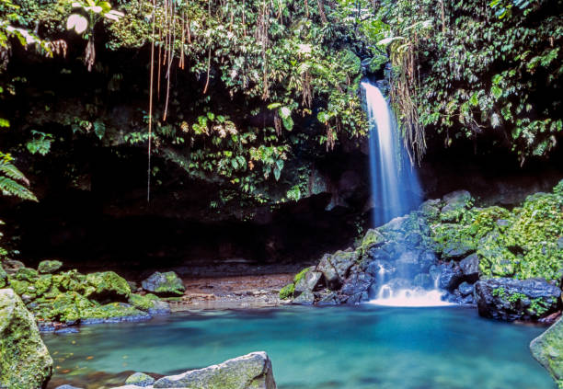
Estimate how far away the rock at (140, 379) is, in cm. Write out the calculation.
Opposite edges: (126, 378), (155, 381)
Physical span: about 28.5 cm
Span in pixels = sqrt((155 - 126)^2 + (381 - 378)^2) = 29 px
Focal length: about 320 px
Depth = focal length * physical span / span in pixels = 320 * 28.5 / 29 = 314.5 cm
